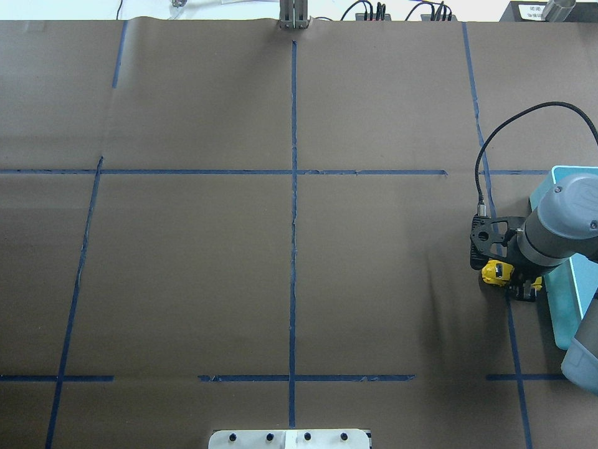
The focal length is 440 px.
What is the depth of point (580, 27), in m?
1.036
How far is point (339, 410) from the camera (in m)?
0.738
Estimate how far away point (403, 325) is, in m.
0.790
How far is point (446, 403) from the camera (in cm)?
74.3
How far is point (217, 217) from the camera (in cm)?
86.0
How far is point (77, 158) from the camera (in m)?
0.901
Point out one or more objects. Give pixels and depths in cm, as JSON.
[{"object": "black power strip", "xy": [445, 14], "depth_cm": 112.8}, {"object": "aluminium frame post", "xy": [293, 14], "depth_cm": 99.0}]
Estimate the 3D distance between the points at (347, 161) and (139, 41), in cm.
56.1
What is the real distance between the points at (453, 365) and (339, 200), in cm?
36.9
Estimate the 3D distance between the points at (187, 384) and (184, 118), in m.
0.540
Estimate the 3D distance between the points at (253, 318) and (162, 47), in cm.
66.8
